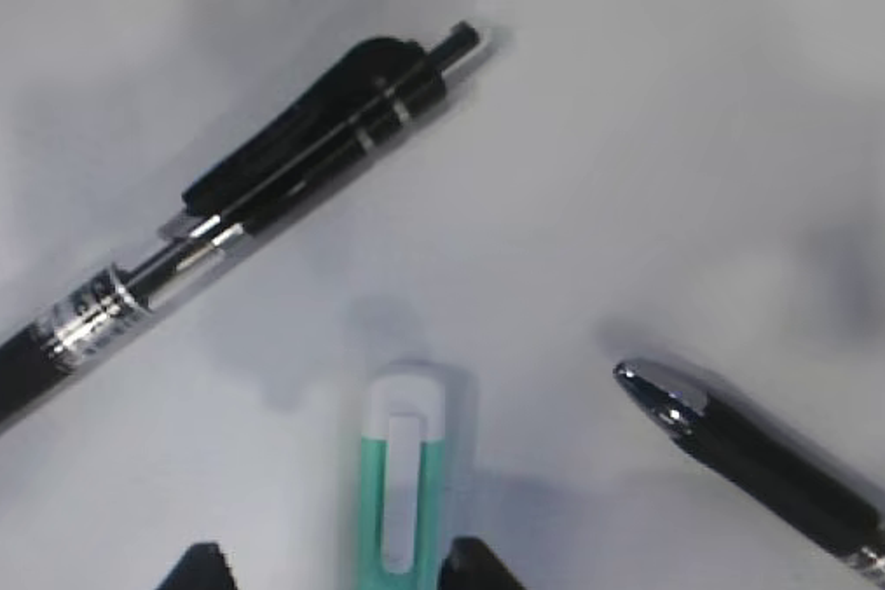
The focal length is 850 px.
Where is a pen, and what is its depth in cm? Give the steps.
Pixel: (754, 458)
Opposite edges: (745, 492), (782, 439)
Size in the image = sqrt((782 - 745)**2 + (492 - 439)**2) = 65 px
Physical size ~ 1.2 cm
Depth = focal length * physical size / size in the image = 850 * 1.2 / 65 = 15.7 cm
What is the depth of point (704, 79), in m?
0.153
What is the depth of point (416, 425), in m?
0.154
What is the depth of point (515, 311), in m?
0.162
